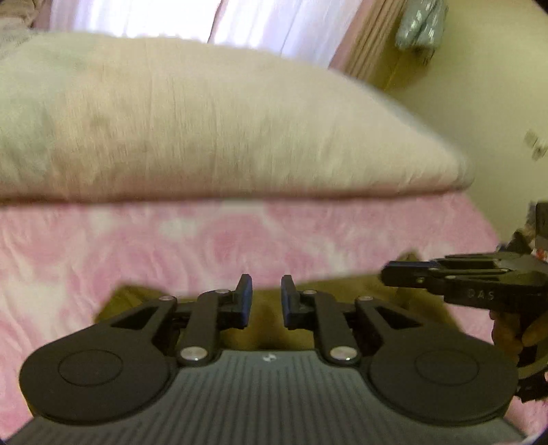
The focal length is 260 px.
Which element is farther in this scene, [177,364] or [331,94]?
[331,94]

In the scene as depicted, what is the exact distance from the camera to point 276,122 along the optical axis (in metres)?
0.283

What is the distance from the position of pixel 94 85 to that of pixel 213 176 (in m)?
0.160

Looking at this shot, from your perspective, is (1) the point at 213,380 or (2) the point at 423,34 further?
(2) the point at 423,34

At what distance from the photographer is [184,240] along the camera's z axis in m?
0.196

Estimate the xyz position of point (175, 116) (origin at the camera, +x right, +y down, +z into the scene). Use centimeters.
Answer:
(-9.1, -10.2, 22.3)

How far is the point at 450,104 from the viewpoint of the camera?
1.422m

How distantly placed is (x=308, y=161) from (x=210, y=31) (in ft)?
4.228

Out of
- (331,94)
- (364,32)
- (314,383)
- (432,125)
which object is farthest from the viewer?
(432,125)

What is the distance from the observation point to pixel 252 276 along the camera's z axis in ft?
0.645

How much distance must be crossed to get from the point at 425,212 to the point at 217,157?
0.395 metres

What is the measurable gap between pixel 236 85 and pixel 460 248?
473mm

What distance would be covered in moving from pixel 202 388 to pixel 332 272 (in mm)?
195

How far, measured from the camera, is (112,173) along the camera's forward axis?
0.206 meters

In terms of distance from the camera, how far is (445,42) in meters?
1.268

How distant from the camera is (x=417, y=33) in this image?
1.185 m

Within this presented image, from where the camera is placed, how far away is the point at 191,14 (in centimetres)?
97.4

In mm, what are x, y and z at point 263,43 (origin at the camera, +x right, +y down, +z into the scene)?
(-29, -1055, 1255)

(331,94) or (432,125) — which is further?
(432,125)

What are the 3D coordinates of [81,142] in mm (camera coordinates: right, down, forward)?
(-174, -73, 183)

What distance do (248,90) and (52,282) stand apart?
269 millimetres

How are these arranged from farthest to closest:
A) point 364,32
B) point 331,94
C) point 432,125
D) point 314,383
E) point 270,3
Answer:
point 432,125
point 364,32
point 270,3
point 331,94
point 314,383

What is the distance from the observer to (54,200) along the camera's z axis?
0.551 feet
